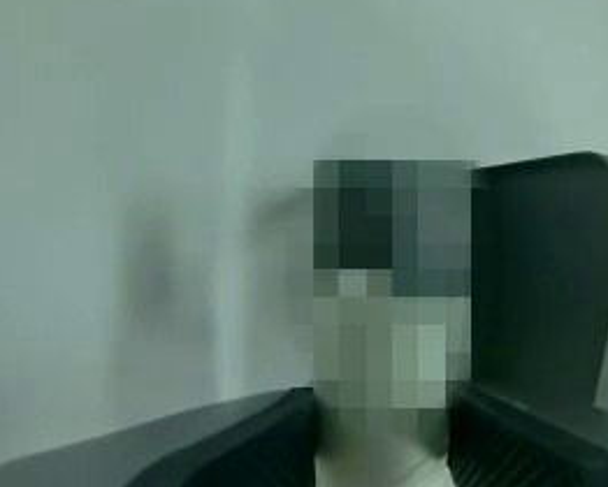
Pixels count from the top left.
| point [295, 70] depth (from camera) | 5 inches. |
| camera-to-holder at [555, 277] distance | 4 inches. |
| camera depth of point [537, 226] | 4 inches. |
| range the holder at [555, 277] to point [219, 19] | 6 inches. |
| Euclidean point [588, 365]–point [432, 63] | 6 inches. |
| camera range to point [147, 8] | 5 inches. |
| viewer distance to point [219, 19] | 5 inches. |
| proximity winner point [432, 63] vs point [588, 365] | Point [588, 365]. |
